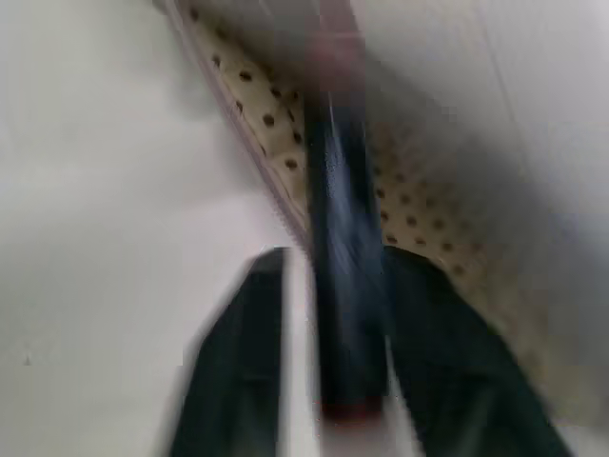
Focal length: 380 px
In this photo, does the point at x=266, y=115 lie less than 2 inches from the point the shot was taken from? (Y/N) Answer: N
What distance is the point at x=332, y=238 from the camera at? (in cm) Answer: 9.2 centimeters
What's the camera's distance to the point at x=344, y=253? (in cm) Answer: 9.0 centimeters
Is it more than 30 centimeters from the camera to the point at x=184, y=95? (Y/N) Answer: N
